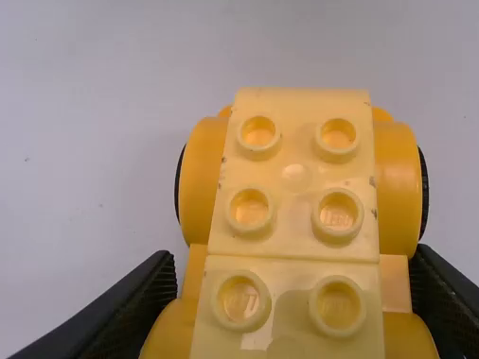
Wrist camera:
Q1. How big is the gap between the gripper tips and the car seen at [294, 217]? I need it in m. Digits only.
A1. 0.031

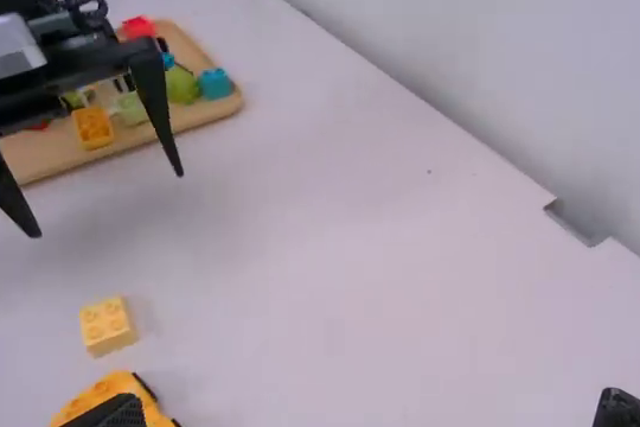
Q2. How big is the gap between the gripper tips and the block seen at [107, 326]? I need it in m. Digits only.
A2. 0.317

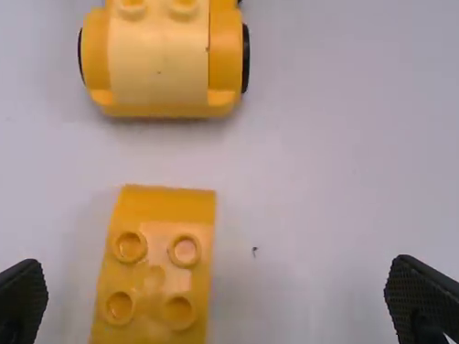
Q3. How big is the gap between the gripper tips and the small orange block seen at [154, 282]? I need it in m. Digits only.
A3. 0.018

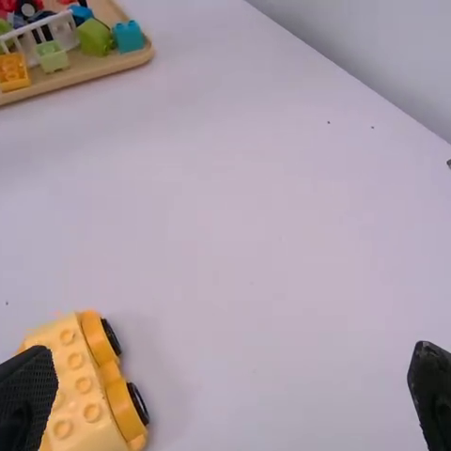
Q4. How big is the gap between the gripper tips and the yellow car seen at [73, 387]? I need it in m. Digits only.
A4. 0.146

